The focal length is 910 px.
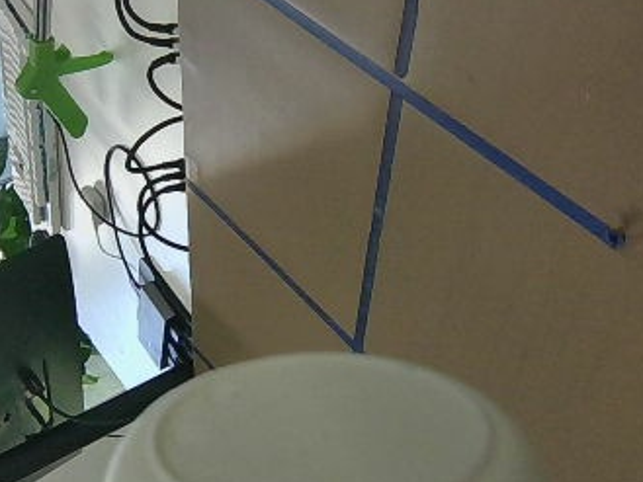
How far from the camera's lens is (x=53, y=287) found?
1.03 metres

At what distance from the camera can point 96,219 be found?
1284 mm

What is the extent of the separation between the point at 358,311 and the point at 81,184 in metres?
0.74

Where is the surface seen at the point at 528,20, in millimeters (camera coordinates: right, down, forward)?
(97, -104, 433)

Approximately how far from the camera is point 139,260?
120.6 centimetres

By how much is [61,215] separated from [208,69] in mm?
806

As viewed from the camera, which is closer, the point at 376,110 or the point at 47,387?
the point at 376,110

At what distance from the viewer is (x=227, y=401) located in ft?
0.41

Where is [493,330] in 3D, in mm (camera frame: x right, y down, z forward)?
(102, 54, 556)

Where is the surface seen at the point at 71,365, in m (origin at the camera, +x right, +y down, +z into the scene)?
(-0.317, 0.159, 1.136)

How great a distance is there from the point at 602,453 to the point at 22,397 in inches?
31.07

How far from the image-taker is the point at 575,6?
40.9 cm

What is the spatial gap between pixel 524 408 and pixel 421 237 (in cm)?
12.1

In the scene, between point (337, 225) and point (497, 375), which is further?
point (337, 225)

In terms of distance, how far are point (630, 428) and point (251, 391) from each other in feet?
1.37

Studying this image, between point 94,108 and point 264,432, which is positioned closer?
point 264,432

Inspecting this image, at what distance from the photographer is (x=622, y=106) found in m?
0.41

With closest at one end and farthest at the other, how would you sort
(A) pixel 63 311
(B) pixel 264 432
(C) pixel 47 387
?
(B) pixel 264 432 → (A) pixel 63 311 → (C) pixel 47 387

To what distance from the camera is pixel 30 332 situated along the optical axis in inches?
41.21

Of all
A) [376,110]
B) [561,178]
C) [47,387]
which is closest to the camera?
[561,178]

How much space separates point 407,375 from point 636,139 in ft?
1.05

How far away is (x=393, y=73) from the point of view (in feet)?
1.73

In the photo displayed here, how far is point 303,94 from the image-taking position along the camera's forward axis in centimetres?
61.0
